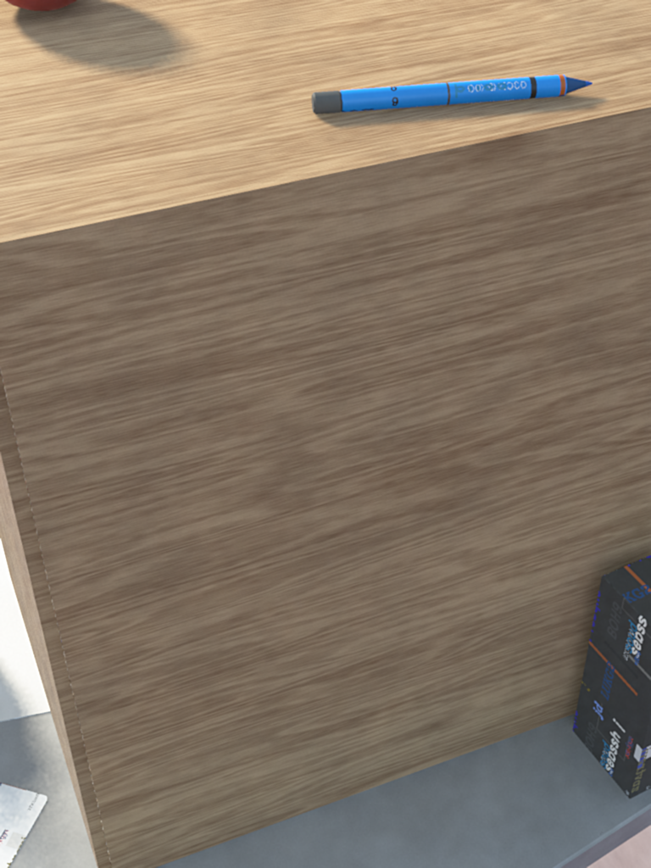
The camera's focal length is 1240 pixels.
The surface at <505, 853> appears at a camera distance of eight hundred twenty-four millimetres.
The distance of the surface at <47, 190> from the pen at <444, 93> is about one hundred ninety-five millimetres.
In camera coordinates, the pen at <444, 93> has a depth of five hundred ninety-three millimetres.
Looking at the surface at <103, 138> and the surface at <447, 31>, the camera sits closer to the surface at <103, 138>.
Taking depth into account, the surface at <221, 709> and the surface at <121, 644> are ninety-eight millimetres apart.
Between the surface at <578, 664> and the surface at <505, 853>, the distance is one hundred thirty-nine millimetres.
